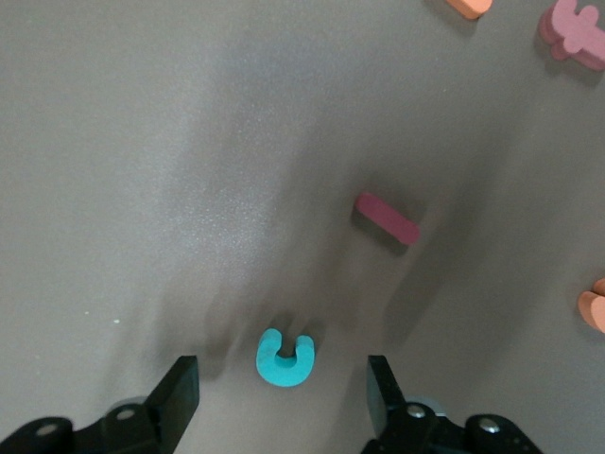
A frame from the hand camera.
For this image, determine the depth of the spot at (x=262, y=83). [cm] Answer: 14.3 centimeters
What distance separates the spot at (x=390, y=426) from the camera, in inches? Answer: 4.1 inches
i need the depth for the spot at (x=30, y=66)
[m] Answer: 0.139 meters
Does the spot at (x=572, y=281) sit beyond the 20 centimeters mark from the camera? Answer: no
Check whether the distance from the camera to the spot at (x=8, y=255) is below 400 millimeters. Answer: yes
